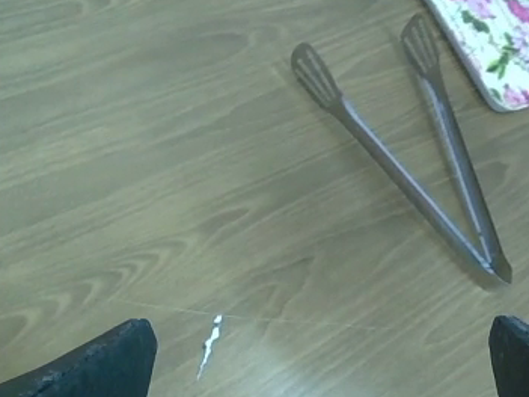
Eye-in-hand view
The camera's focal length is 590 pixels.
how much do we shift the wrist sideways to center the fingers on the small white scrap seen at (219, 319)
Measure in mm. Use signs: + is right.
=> -75
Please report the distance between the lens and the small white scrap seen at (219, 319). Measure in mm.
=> 425
